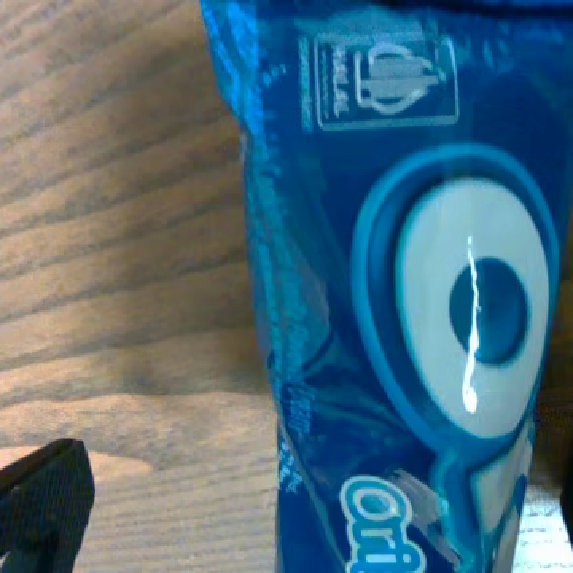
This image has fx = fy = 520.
Q1. Report fingertip-to-blue Oreo packet range. No need to be exact. Don't use digits.
A1. seven centimetres

